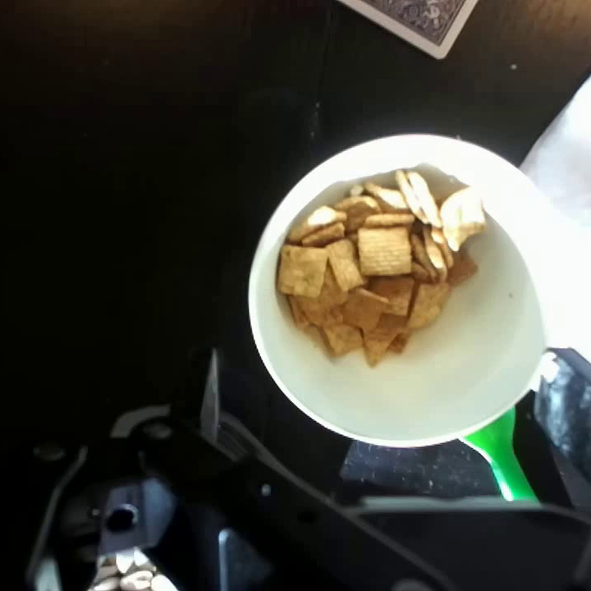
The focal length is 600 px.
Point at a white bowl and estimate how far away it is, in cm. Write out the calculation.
Pixel: (408, 403)
Edge pixels: (394, 136), (399, 446)
Size in the image = sqrt((399 - 394)**2 + (446 - 136)**2) = 310 px
Actual size ~ 11.5 cm
Distance = focal length * actual size / size in the image = 600 * 11.5 / 310 = 22.3 cm
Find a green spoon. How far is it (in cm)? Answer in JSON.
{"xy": [492, 440], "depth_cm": 28.7}
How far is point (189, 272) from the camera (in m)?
0.28
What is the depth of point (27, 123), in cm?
27.4
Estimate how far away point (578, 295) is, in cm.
27.5
